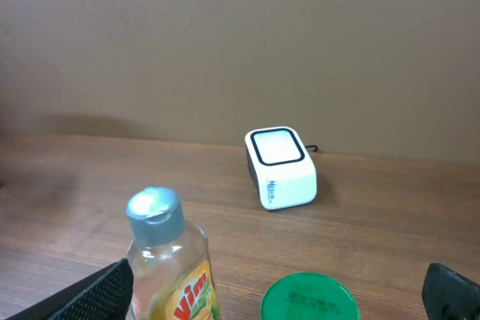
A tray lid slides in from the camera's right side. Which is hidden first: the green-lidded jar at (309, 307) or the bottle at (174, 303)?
the green-lidded jar

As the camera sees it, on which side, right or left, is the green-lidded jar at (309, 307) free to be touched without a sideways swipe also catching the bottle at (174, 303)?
right

